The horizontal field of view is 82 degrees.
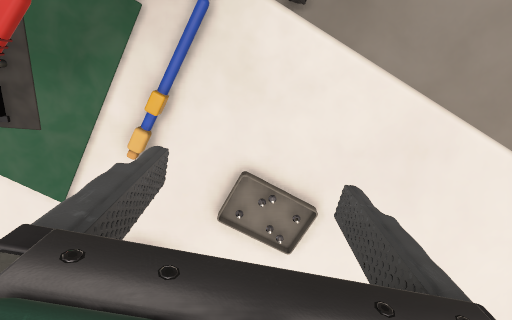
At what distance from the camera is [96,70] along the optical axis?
1.451 ft

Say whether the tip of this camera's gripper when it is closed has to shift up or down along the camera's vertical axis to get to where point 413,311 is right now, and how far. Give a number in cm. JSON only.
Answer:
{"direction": "down", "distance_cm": 2.1}

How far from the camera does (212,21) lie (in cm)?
42.7

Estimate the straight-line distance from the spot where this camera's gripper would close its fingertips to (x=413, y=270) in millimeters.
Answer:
101

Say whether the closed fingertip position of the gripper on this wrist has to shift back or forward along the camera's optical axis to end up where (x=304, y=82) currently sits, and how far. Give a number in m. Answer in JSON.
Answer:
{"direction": "forward", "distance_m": 0.270}

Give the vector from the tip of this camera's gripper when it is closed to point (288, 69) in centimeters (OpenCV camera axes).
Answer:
(5.1, -15.4, 26.4)

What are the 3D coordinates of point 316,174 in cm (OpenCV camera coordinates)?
(10.4, 2.5, 50.3)

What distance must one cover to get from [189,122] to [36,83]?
0.237 metres

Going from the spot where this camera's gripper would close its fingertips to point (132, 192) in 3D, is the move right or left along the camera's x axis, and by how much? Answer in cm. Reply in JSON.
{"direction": "left", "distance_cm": 5.2}

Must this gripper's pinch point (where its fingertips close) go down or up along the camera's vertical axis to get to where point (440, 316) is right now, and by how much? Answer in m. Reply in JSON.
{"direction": "down", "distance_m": 0.022}

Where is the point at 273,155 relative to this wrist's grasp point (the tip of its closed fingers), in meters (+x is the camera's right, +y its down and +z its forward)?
(0.030, -0.023, 0.307)

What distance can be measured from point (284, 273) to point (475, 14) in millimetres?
1406

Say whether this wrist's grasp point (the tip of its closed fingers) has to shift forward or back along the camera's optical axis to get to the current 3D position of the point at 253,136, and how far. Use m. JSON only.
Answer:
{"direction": "forward", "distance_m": 0.296}

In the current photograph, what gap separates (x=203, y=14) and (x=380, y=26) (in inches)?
35.96

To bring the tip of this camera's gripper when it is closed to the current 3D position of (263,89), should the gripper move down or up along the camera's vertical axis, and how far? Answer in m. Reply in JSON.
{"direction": "up", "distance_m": 0.126}

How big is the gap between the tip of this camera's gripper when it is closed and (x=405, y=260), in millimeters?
96

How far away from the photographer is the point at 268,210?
52.1 centimetres

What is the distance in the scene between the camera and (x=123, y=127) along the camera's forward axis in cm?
47.6

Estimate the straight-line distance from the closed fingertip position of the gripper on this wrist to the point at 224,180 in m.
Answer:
0.326

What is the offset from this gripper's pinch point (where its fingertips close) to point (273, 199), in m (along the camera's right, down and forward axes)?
(0.030, 0.050, 0.298)
